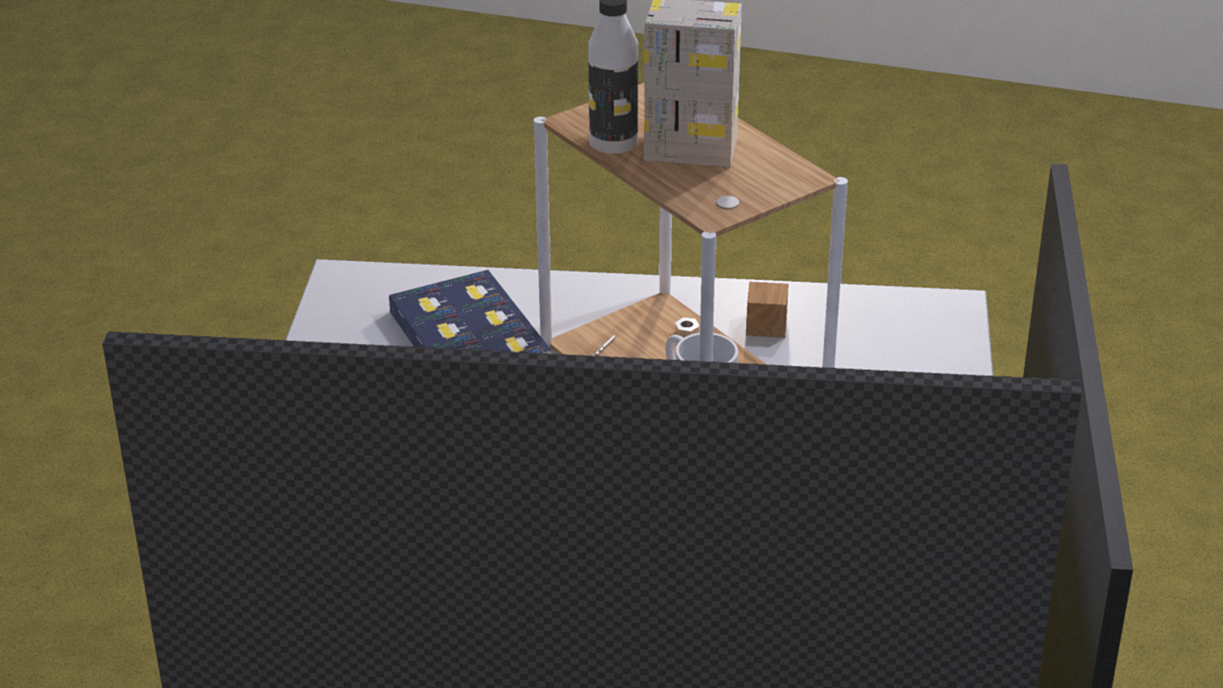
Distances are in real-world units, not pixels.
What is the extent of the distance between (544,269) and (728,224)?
359mm

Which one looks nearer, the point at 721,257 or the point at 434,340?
the point at 434,340

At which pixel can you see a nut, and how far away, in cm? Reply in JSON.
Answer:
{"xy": [686, 327], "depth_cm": 261.0}

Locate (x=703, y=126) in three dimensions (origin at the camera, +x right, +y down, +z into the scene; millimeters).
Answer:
(100, -236, 2304)

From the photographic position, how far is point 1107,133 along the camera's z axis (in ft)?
15.41

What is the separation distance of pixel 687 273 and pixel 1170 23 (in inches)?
51.66

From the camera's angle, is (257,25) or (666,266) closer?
(666,266)

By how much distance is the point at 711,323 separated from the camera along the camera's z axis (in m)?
2.27

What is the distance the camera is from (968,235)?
4354 mm

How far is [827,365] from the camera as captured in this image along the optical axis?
243.7 centimetres

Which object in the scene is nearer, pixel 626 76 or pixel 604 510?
pixel 604 510

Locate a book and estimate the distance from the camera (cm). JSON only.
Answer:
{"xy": [465, 316], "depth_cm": 260.3}

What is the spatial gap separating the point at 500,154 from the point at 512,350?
213.8 centimetres

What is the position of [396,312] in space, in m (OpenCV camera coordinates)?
(-0.266, -0.039, 2.630)

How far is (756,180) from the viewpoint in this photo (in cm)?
230.6

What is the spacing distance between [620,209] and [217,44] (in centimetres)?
122.6

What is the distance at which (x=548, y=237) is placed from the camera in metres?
2.50

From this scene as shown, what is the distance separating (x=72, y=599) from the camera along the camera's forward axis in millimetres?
3457

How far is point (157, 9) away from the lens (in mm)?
5226
